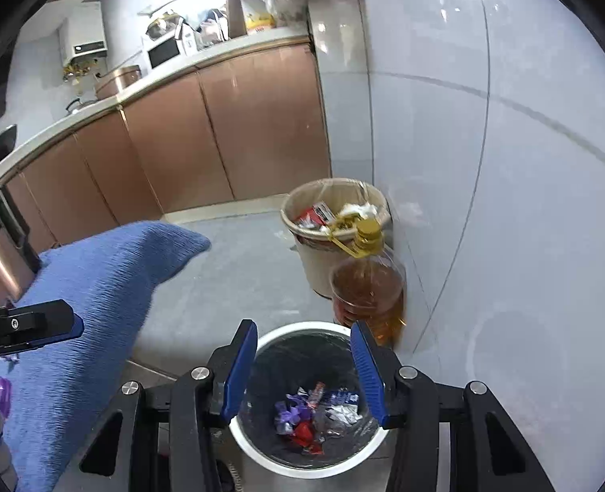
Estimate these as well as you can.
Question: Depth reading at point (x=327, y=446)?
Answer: 0.344 metres

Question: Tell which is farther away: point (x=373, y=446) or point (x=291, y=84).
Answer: point (x=291, y=84)

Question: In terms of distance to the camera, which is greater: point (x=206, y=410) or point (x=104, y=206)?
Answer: point (x=104, y=206)

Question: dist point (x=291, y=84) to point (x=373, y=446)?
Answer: 1.010 metres

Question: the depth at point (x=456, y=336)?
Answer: 0.223 metres

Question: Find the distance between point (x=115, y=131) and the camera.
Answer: 0.786 metres

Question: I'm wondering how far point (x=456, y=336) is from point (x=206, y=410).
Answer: 0.266 metres

